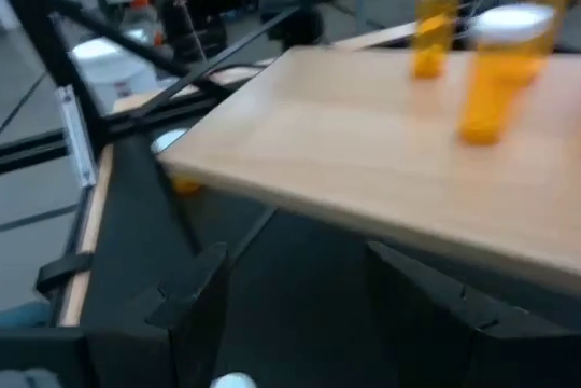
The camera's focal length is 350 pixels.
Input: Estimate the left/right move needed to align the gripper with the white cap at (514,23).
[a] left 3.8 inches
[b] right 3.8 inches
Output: b
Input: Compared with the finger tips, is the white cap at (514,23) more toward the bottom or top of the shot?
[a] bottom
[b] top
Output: b
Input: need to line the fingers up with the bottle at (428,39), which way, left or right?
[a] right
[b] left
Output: a
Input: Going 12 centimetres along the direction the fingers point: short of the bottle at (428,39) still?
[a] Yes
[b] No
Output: a
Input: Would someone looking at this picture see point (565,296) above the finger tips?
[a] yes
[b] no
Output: b
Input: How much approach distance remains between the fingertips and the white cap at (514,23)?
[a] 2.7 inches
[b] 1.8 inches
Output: a
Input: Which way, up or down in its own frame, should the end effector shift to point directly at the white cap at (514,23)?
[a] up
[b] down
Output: a
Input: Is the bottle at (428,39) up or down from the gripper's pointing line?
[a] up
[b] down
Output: a
